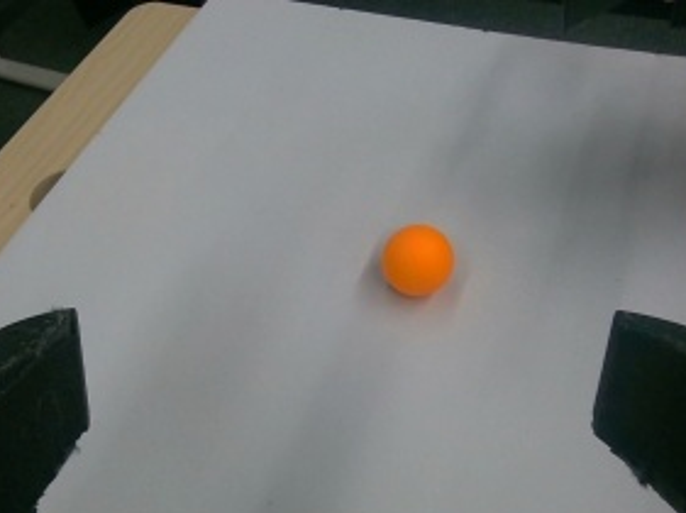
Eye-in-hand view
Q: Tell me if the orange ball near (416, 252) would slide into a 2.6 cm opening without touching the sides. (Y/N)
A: N
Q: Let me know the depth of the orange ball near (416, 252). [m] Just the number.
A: 0.282
